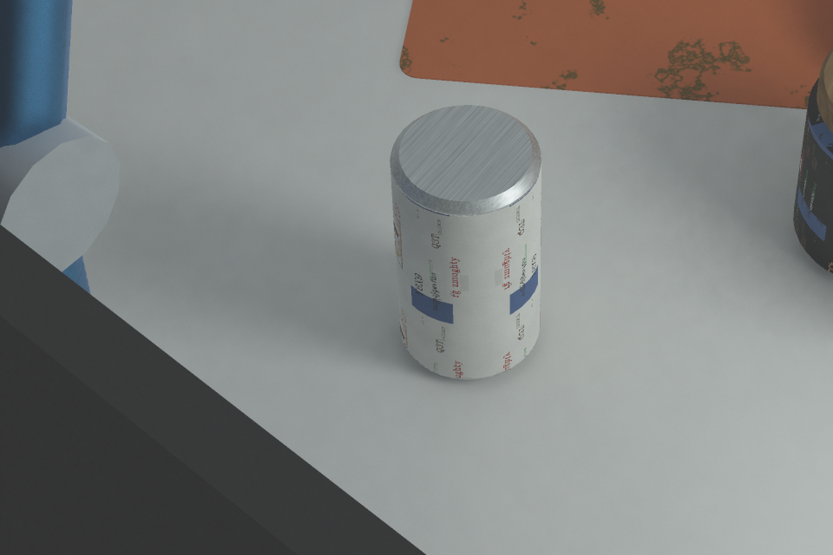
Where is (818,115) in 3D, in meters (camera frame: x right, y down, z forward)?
(0.185, -0.074, 1.068)

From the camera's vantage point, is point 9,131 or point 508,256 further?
point 508,256

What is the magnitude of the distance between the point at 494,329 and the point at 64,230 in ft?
0.708

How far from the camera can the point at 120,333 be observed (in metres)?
0.580

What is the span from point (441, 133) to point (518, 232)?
0.182 ft

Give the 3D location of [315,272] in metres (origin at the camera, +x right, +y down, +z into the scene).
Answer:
(-0.049, -0.002, 1.129)

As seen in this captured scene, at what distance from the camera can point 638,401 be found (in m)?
1.071

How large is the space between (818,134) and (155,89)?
1.168 feet

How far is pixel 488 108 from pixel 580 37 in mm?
216

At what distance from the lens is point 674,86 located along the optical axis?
120.3 centimetres

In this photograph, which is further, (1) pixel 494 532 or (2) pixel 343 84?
(2) pixel 343 84

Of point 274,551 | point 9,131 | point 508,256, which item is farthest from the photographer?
point 508,256

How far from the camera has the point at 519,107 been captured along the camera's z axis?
1197mm

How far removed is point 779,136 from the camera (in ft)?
3.865

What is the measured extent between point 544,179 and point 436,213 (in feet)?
0.589

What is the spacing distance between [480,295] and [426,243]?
0.038 metres

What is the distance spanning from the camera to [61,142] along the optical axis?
2.978ft

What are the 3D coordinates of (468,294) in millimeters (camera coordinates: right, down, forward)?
(23, 8, 1031)

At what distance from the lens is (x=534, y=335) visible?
42.65 inches

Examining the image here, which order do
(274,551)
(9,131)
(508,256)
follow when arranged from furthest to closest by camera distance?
(508,256)
(9,131)
(274,551)

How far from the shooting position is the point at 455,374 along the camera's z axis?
3.528ft

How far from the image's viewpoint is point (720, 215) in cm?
114.4
